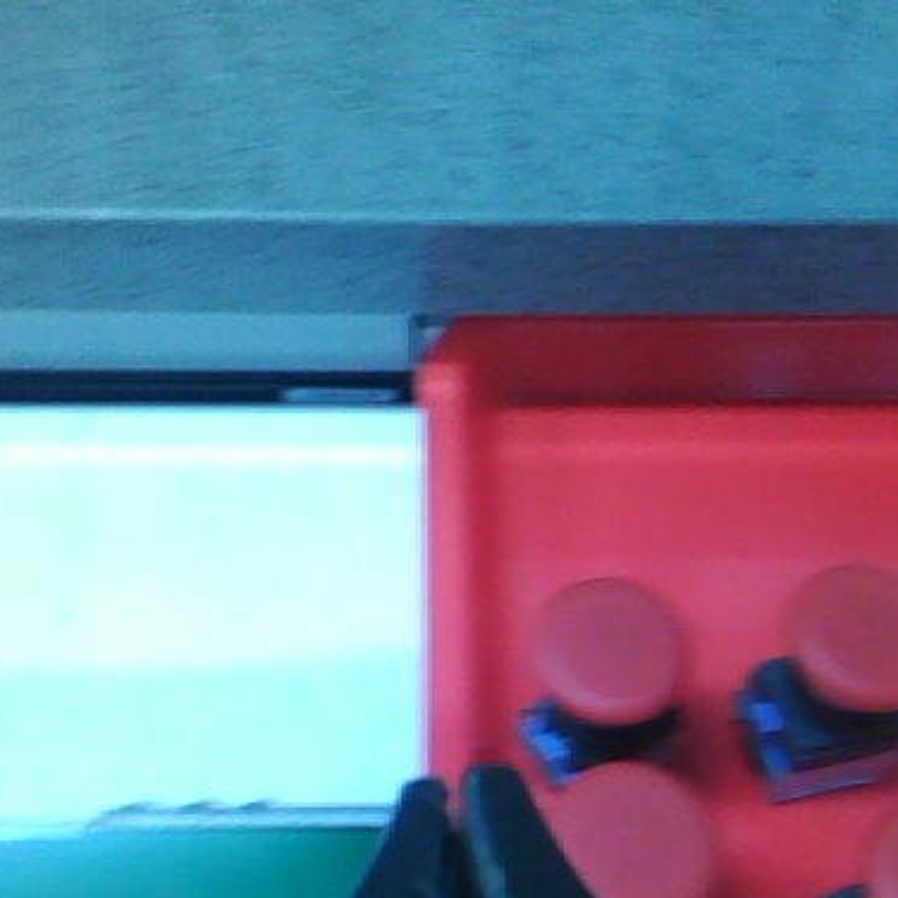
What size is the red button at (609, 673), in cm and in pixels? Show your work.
Physical size ~ 3.6 cm
Opposite edges: (609, 579), (609, 724)
Size in the image = 724 - 579 = 145 px
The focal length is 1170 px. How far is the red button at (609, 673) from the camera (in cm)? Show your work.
Distance from the camera = focal length * physical size / size in the image = 1170 * 3.6 / 145 = 29.0 cm
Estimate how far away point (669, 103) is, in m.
0.356
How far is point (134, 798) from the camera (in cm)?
34.0
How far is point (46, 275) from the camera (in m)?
0.349
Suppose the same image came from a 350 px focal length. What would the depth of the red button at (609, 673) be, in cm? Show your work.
Distance from the camera = focal length * physical size / size in the image = 350 * 3.6 / 145 = 8.7 cm
